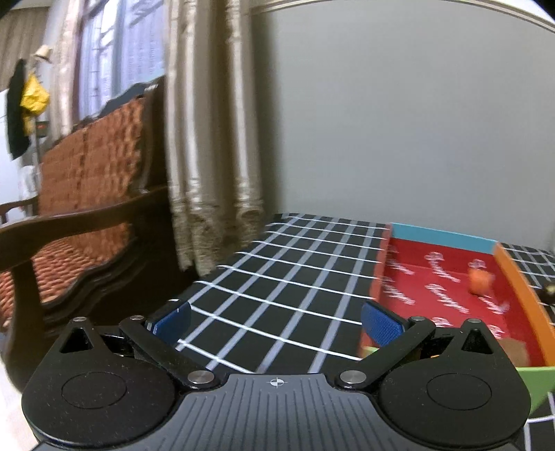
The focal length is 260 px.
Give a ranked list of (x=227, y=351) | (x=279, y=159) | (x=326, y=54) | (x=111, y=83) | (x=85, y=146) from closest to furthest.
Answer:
(x=227, y=351)
(x=326, y=54)
(x=279, y=159)
(x=85, y=146)
(x=111, y=83)

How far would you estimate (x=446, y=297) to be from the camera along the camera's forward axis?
0.247 metres

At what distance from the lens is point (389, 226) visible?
311mm

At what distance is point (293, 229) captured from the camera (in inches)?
18.52

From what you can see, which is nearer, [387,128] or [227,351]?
[227,351]

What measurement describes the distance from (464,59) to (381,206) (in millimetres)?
386

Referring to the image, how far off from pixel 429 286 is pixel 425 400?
27.4cm

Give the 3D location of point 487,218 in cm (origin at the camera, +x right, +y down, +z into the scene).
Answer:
(43.9, -4.2, 40.5)

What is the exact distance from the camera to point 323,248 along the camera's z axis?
392 mm

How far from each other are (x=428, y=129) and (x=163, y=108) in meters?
0.630

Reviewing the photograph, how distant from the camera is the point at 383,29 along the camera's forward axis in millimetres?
374

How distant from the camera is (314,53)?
1.522 feet

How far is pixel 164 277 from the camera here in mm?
646

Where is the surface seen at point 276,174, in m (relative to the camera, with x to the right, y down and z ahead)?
(0.000, -0.156, 0.616)

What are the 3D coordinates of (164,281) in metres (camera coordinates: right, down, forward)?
(-0.305, 0.117, 0.647)

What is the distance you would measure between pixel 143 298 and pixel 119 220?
0.714 ft

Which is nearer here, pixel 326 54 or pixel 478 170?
pixel 478 170

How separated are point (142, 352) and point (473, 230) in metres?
0.584

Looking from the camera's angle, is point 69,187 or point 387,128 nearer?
point 387,128

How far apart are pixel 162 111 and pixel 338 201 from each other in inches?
19.80

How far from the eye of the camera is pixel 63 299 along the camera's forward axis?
422 mm

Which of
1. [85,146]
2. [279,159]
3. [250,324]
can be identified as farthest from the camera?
[85,146]

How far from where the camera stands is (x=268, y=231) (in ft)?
1.524
